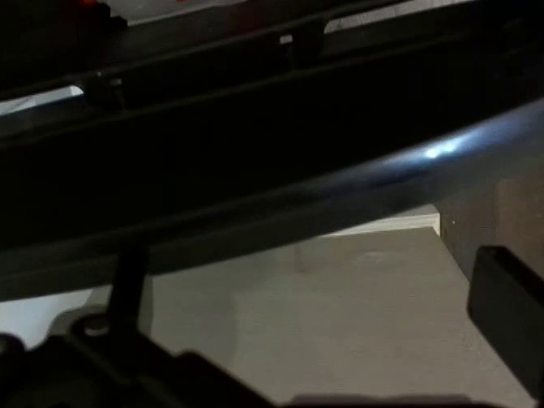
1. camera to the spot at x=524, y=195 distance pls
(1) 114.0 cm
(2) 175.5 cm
1
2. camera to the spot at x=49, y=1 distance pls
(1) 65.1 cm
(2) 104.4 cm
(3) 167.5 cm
1
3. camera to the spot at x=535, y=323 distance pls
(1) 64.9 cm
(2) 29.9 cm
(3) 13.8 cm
3
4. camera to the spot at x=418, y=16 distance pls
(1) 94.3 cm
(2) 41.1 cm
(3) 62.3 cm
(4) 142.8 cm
2
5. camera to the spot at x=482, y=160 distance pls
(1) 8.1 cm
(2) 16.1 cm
2
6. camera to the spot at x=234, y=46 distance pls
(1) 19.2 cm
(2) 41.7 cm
2
